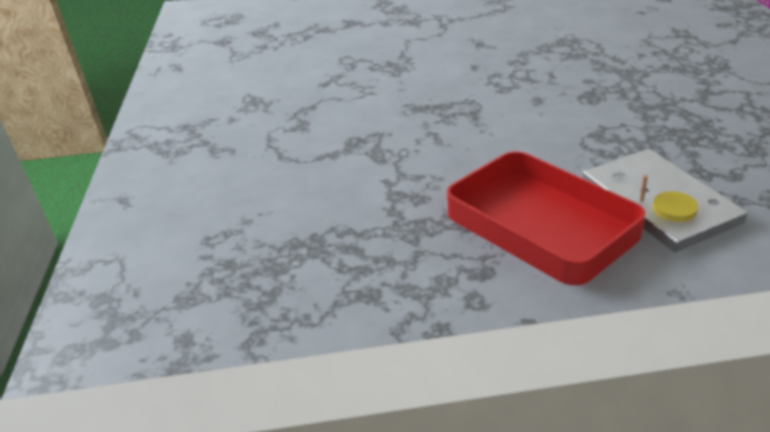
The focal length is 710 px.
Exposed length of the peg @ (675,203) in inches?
0.3
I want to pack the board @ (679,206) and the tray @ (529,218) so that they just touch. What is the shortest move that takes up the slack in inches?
0.2
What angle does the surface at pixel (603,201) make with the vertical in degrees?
0
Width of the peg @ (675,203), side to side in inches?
1.9
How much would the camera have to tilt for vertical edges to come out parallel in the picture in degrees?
36
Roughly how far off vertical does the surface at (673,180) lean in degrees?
90
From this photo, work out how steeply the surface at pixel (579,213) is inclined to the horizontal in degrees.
0
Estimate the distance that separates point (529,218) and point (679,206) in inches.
6.5
